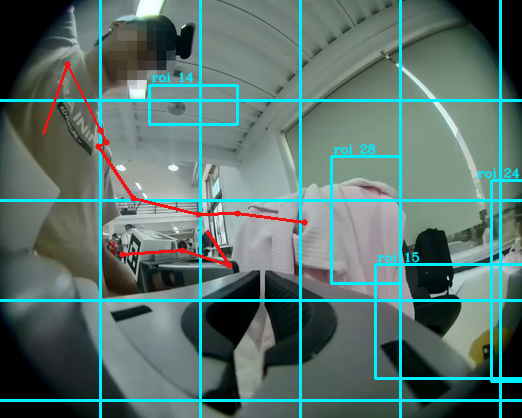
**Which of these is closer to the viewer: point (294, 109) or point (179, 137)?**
point (294, 109)

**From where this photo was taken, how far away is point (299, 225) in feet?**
0.4

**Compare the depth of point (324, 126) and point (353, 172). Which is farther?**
point (324, 126)

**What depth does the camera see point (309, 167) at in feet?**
4.8

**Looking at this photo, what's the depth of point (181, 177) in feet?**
14.9

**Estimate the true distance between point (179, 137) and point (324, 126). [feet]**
7.3

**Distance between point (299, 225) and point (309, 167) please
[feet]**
5.0

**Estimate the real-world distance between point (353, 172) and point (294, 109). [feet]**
3.7

